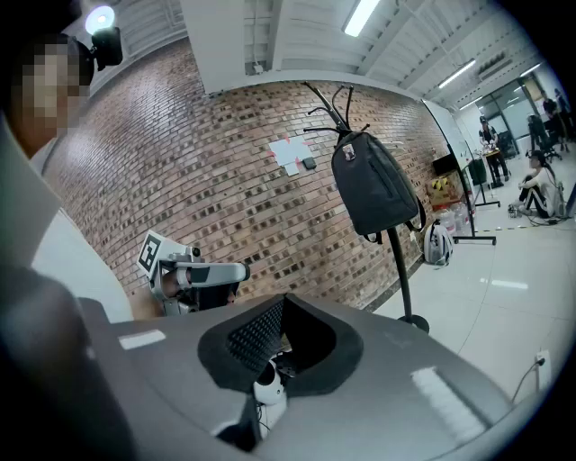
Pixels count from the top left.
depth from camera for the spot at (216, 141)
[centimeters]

Approximately 89.0 cm.

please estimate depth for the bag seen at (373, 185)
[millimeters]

Roughly 479 mm from the viewpoint.

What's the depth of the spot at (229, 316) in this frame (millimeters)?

About 69 mm from the camera.

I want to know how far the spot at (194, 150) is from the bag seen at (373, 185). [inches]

It comes to 47.7 in.

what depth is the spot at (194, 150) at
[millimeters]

857 mm or so.

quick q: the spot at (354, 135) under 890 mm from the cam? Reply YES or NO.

YES

